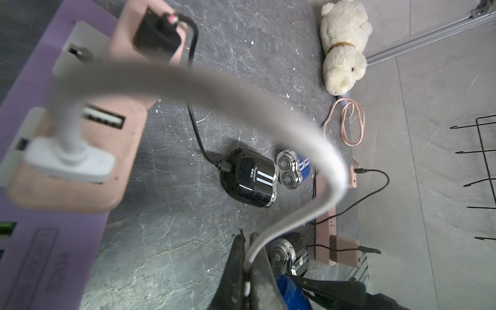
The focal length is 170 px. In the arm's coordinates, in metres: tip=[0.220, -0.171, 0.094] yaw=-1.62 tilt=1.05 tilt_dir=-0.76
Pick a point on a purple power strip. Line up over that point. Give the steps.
Purple power strip: pixel (50, 247)
Where the gripper would land: (176, 228)
Error right in the image: about -0.073 m
Error up in the image: about 0.004 m
Image right, in the arm's axes = (cos(yaw), sin(yaw)) = (cos(-1.62), sin(-1.62)) = (-0.049, -0.999)
Image up, in the arm's axes = (-sin(yaw), cos(yaw)) = (0.999, -0.049)
Move = error right * image right + error up * image up = -0.073 * (-0.049, -0.999) + 0.004 * (0.999, -0.049) = (0.008, 0.073) m
Target = tip + move = (0.220, -0.171) + (0.008, 0.073) = (0.228, -0.098) m
Length of the move = sqrt(0.008^2 + 0.073^2) = 0.073 m
Already lined up (within 0.02 m)? 0.073 >= 0.02, so no
